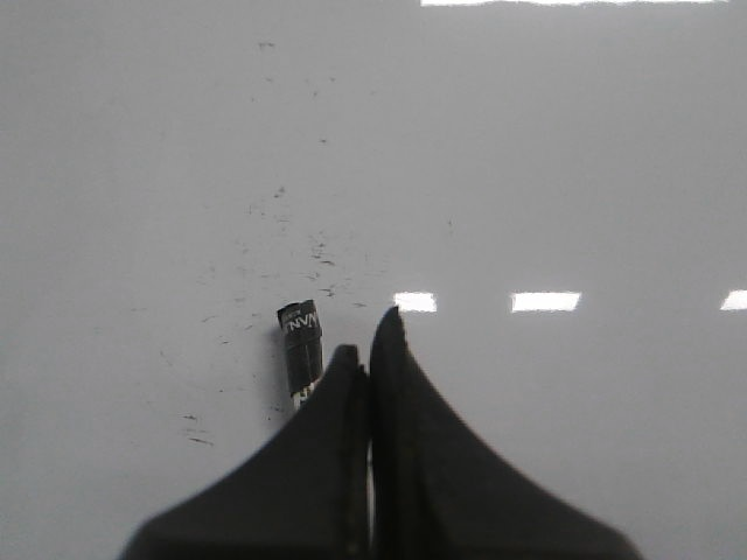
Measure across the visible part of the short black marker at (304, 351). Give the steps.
Real size ~ 1.9 cm
Opposite edges: (285, 355), (321, 349)
Size in the image = sqrt((321 - 285)**2 + (355 - 349)**2) = 36 px
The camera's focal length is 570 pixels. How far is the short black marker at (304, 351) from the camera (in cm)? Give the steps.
Distance = focal length * real size / size in the image = 570 * 1.9 / 36 = 30.1 cm
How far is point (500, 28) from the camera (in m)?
0.363
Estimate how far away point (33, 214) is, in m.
0.339
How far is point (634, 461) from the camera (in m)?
0.324
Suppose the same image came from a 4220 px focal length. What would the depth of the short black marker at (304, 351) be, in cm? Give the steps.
Distance = focal length * real size / size in the image = 4220 * 1.9 / 36 = 222.7 cm
